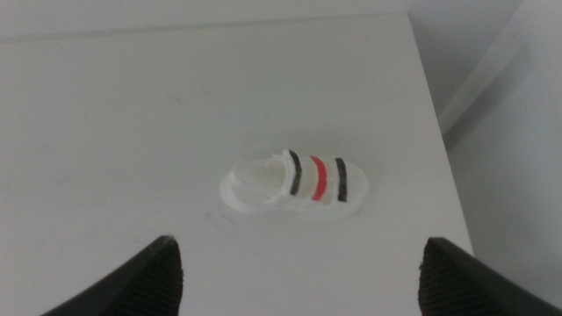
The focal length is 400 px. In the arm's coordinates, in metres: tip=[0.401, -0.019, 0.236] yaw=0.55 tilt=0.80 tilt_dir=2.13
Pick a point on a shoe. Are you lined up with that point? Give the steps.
Shoe: at (294, 183)
Going straight down, the gripper lands: below the image
Offset right in the image ≈ 0.002 m
Offset up in the image ≈ 0.103 m
Image right, in the arm's axes = (cos(yaw), sin(yaw)) = (cos(0.55), sin(0.55)) = (0.853, 0.523)
Image up, in the arm's axes = (-sin(yaw), cos(yaw)) = (-0.523, 0.853)
Move = offset right · image right + offset up · image up = 0.002 · (0.853, 0.523) + 0.103 · (-0.523, 0.853) = (-0.052, 0.089) m
Target = tip + move = (0.401, -0.019) + (-0.052, 0.089) = (0.349, 0.070) m
Distance to move = √((-0.052)² + 0.089²) = 0.103 m
Lined up (within 0.02 m)? 0.103 ≥ 0.02, so no
